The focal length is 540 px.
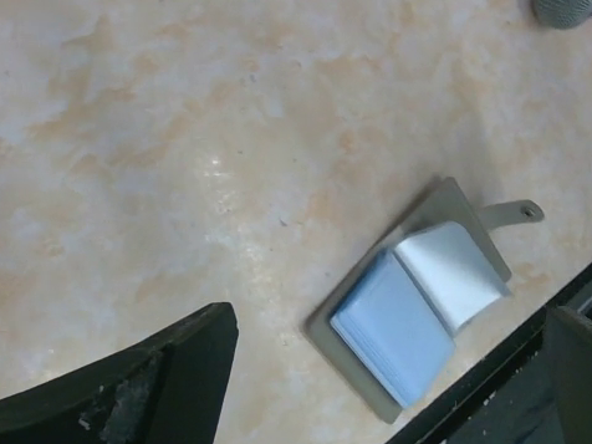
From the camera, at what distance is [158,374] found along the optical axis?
0.345ft

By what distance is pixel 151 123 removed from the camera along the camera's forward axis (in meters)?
0.305

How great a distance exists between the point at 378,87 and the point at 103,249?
20.8 centimetres

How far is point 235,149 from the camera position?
327 mm

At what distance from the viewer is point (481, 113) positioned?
42.9cm

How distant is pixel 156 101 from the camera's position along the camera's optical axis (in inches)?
12.05

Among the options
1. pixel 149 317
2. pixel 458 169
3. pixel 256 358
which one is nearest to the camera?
pixel 149 317

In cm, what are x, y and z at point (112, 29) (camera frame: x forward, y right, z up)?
(29.7, -9.1, 9.8)

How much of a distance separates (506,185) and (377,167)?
0.141 metres

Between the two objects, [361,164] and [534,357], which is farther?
[534,357]

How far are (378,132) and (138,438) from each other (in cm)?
31.0

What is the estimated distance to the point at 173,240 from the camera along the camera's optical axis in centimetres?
30.9

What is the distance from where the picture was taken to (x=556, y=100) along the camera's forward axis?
0.479m

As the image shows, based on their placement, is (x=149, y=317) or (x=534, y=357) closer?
(x=149, y=317)

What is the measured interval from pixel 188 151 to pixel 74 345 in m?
0.116

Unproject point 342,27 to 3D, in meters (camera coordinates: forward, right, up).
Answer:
(0.364, 0.032, 0.129)

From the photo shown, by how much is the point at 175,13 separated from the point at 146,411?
0.856 feet

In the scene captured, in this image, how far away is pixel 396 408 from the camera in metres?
0.371

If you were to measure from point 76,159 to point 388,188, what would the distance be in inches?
7.74

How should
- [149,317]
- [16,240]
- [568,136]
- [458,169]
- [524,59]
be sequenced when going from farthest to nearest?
[568,136], [524,59], [458,169], [149,317], [16,240]

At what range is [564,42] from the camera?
0.486m

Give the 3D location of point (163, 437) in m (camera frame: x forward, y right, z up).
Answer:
(0.107, -0.025, -0.042)

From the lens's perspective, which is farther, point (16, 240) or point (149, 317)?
point (149, 317)
